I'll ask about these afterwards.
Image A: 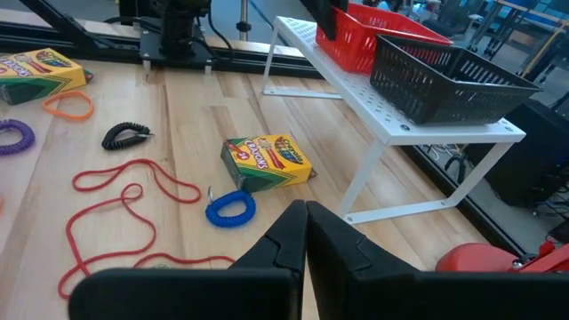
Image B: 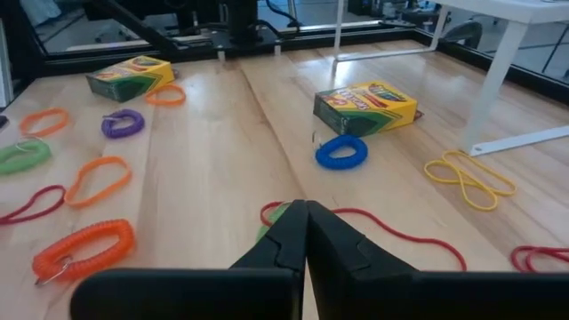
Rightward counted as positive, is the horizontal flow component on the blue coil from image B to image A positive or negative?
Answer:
negative
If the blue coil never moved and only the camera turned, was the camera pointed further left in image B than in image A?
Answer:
yes
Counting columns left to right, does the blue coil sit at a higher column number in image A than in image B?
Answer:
no
